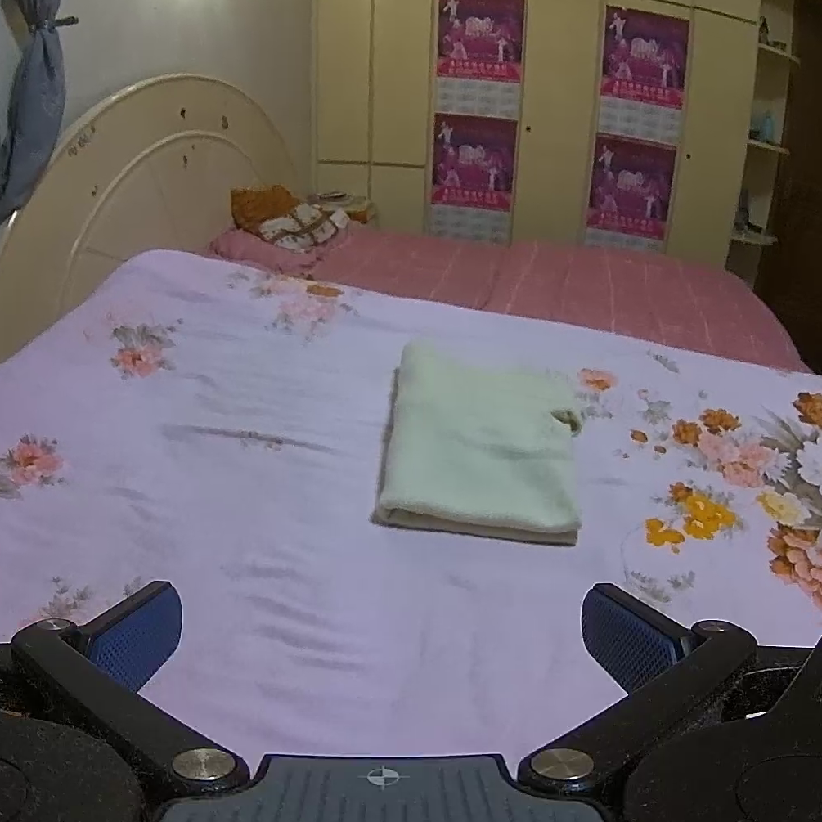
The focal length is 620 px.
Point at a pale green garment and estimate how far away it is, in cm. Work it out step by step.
Position in the image: (482, 448)
Endpoints: (386, 429), (573, 457)
Size in pixels = sqrt((573 - 386)^2 + (457 - 429)^2) = 189 px
True size: about 18.9 cm
Distance from the camera = focal length * true size / size in pixels = 620 * 18.9 / 189 = 62.0 cm
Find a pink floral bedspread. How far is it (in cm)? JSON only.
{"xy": [220, 514], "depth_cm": 54.4}
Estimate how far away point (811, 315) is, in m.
3.03
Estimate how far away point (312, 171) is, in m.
2.81
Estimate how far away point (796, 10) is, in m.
2.11
